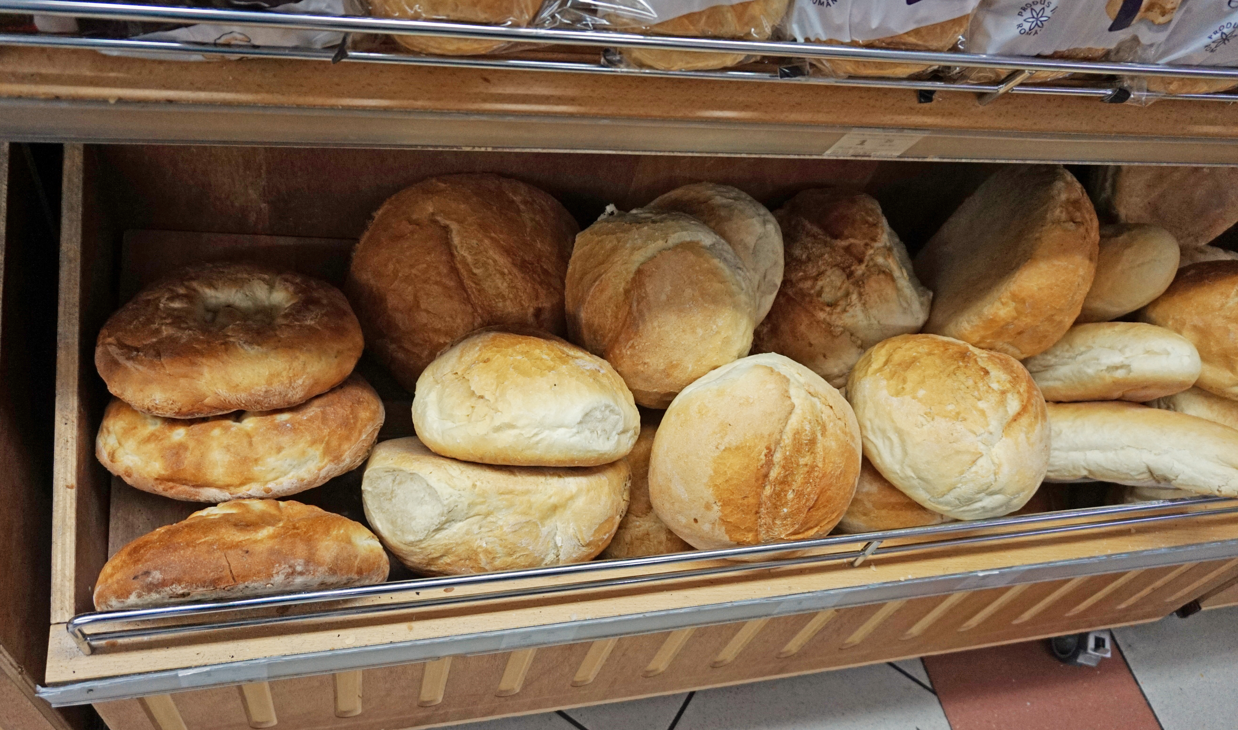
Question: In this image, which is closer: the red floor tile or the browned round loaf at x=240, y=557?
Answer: browned round loaf

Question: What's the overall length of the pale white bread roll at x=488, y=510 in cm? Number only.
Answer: 20.7

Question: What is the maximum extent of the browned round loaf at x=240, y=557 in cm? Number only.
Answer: 19.9

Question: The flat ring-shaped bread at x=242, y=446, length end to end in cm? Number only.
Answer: 21.0

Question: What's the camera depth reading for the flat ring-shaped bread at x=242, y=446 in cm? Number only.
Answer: 75.0

